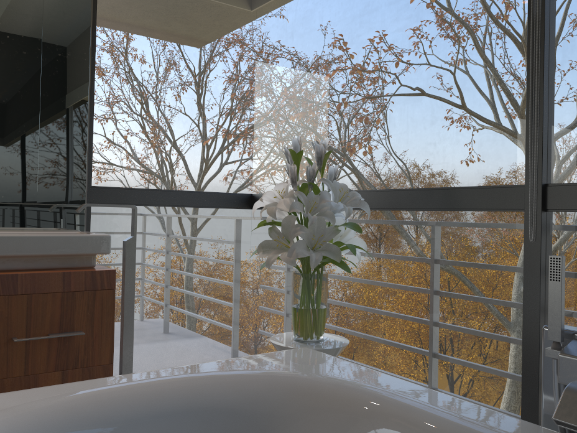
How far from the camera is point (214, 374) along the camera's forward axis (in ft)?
5.14

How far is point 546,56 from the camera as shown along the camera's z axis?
6.03 feet

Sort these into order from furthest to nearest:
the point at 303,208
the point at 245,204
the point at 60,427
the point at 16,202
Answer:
the point at 245,204, the point at 16,202, the point at 303,208, the point at 60,427

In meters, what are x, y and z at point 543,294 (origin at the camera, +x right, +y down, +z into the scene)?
(0.85, 0.26, 1.84)

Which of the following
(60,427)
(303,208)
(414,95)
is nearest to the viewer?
(60,427)

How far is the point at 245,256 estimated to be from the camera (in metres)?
5.95

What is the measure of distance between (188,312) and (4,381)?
258 inches

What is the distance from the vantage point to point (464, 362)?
5.19m

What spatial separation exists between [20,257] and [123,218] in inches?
118

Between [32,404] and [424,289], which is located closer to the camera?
[32,404]

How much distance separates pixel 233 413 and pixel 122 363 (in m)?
1.27

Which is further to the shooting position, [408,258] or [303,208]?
[408,258]

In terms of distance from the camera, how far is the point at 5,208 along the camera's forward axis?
2.53 m

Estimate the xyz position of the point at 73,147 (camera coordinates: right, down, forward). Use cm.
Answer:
(-106, -34, 269)

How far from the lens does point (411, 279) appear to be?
3819 cm

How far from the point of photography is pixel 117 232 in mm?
8464

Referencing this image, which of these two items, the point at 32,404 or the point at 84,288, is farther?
the point at 84,288

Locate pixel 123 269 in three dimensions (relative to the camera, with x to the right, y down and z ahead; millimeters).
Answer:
(-775, 246, 2590)

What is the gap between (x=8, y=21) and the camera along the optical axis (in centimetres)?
250

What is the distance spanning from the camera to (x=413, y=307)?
3507cm

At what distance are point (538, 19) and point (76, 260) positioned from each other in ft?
6.62

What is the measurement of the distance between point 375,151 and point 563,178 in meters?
10.7

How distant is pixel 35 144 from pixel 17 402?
1595 millimetres
